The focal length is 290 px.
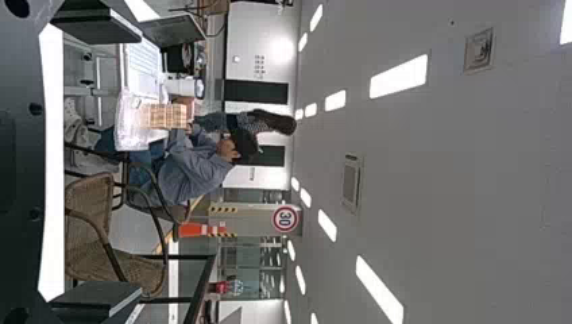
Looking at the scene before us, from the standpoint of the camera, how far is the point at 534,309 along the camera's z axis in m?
1.623

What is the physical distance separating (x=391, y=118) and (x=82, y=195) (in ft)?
9.595

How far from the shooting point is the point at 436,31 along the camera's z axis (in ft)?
8.263

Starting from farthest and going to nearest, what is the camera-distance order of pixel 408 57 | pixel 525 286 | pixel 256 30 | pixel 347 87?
pixel 256 30, pixel 347 87, pixel 408 57, pixel 525 286

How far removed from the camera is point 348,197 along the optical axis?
461.2 centimetres

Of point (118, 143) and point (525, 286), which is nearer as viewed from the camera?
point (118, 143)

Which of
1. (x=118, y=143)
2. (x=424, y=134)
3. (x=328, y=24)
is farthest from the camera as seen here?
(x=328, y=24)

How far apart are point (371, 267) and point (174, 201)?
9.177ft

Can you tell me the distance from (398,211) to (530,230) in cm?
148.7

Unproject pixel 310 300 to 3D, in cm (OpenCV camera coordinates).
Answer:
(47.6, 317.7, 663.7)

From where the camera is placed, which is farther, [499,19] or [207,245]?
[207,245]

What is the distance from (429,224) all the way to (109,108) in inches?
113.51

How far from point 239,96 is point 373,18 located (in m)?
4.847

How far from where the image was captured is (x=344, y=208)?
4794 millimetres

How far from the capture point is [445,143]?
7.788ft

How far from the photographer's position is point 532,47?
1654 mm

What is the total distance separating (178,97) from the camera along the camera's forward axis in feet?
5.238

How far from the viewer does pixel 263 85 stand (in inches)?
318.19

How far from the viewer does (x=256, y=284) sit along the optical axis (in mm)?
9714

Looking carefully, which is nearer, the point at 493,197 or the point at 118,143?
the point at 118,143

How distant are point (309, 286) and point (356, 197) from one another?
364.2 centimetres

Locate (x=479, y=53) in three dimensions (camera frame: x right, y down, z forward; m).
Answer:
(1.311, -0.744, 2.008)

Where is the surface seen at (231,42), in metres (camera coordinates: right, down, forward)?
(-1.540, -3.107, 7.672)
